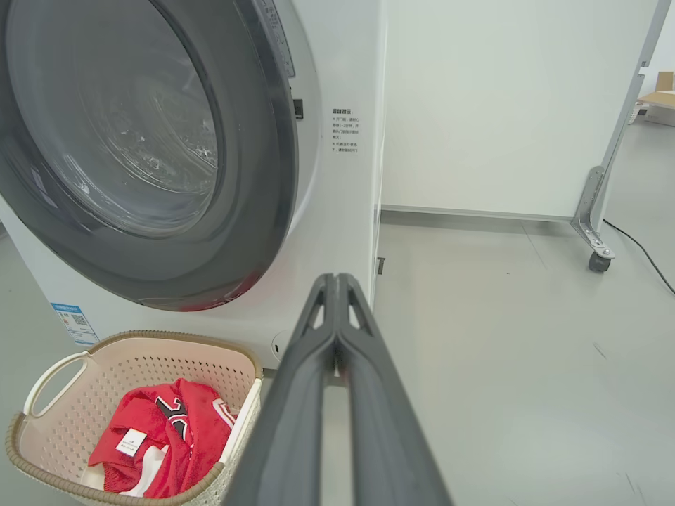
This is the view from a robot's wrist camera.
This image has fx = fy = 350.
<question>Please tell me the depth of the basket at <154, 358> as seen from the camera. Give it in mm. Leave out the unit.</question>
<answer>530</answer>
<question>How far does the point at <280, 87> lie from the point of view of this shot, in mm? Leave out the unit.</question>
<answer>258</answer>
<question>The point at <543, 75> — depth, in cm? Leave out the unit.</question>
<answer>81.5</answer>
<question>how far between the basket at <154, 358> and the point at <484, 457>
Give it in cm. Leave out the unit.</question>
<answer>52.0</answer>
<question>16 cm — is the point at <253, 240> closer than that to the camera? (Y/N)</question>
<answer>N</answer>
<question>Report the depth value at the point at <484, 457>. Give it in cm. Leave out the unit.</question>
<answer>50.6</answer>
